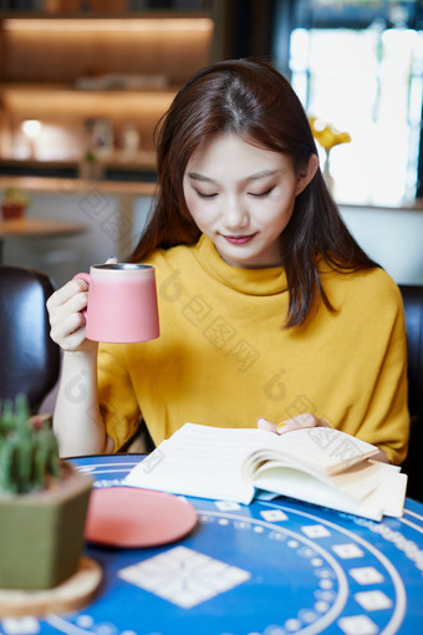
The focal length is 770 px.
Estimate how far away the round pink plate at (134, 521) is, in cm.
85.2
